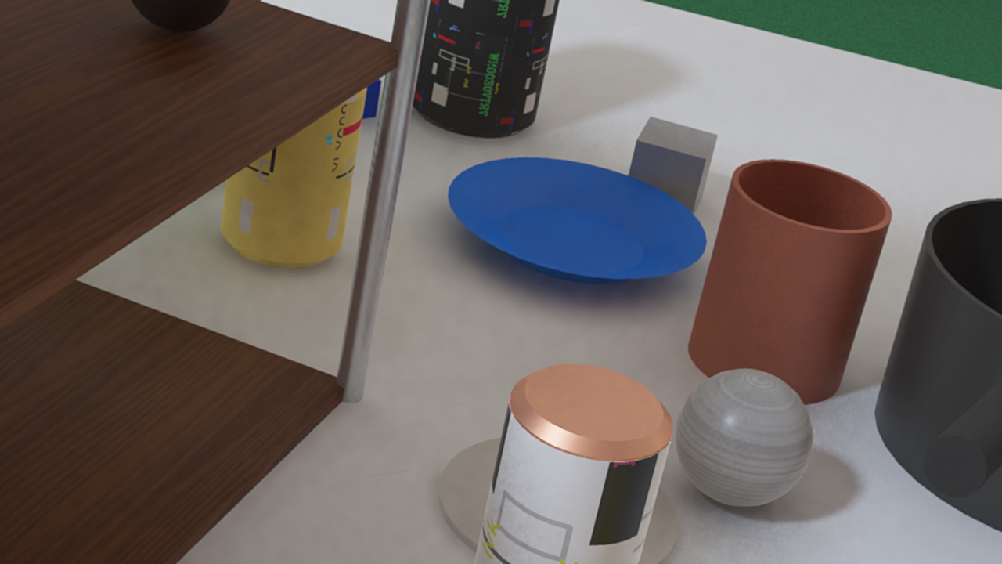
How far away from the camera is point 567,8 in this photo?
1.332 metres

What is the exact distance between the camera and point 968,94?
4.342ft

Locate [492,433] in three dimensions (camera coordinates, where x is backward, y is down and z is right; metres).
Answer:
(-0.805, 0.067, -0.004)

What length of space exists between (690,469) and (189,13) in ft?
0.918

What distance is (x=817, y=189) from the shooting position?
901 millimetres

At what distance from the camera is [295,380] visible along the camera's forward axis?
0.802 metres

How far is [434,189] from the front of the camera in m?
1.017

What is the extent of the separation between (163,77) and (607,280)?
0.340 metres

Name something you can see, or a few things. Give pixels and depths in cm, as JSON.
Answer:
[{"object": "plate", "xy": [576, 219], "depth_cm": 100.6}, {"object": "ball", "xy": [744, 437], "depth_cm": 75.4}]

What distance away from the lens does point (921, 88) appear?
51.79 inches

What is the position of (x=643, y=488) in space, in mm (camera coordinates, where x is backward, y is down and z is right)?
(-572, 65, 44)

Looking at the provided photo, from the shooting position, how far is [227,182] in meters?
0.902

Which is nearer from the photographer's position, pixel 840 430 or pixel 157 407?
pixel 157 407

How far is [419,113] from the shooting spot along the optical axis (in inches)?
43.38

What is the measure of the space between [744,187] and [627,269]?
0.099 metres

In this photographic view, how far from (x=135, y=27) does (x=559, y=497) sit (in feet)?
0.872

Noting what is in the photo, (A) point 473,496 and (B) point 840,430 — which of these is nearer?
(A) point 473,496

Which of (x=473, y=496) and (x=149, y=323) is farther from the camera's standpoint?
(x=149, y=323)
